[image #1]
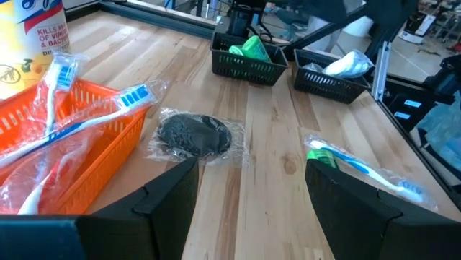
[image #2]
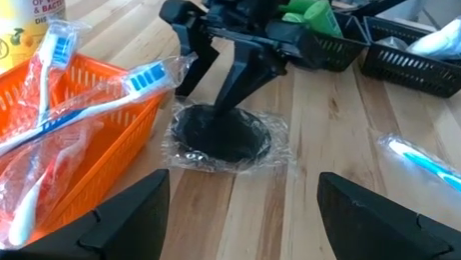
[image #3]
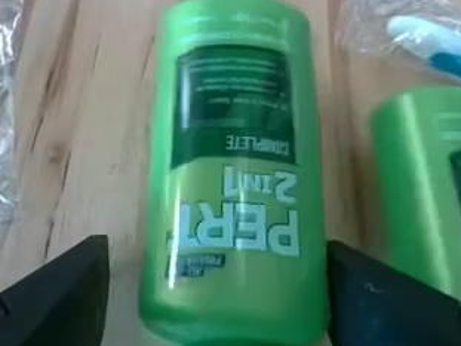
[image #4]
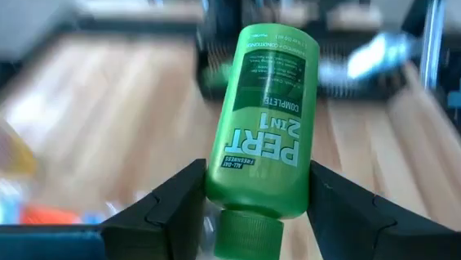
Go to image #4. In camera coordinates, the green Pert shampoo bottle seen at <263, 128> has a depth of 9.7 cm.
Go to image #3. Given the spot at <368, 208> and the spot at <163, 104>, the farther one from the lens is the spot at <368, 208>.
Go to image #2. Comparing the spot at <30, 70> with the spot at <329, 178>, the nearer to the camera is the spot at <329, 178>.
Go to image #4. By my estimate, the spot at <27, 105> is 42.5 cm from the camera.
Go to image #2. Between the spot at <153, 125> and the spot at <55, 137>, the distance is 10.6 cm.
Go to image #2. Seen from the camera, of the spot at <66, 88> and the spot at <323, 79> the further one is the spot at <323, 79>.
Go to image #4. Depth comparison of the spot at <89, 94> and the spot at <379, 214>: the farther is the spot at <89, 94>.
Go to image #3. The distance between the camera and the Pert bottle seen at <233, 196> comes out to 9.7 cm.
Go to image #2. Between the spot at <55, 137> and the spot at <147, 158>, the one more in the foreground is the spot at <55, 137>.
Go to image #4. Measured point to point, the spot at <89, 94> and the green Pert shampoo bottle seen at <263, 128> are 43.1 cm apart.
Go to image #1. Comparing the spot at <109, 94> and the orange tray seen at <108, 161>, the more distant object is the spot at <109, 94>.
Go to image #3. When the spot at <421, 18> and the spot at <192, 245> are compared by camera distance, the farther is the spot at <421, 18>.
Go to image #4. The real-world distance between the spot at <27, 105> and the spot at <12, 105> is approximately 2.4 cm.
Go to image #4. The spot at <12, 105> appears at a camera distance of 42.4 cm.
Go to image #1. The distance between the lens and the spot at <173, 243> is 7.5 cm.
